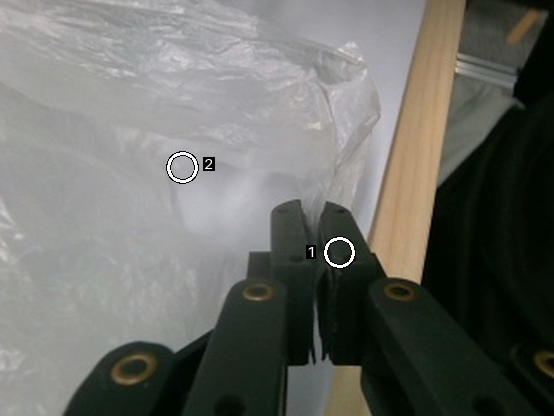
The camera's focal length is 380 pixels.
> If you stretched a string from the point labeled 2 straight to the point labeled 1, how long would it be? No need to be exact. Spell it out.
Eleven centimetres
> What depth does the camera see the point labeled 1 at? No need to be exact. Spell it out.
Eight centimetres
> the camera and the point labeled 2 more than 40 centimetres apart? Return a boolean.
False
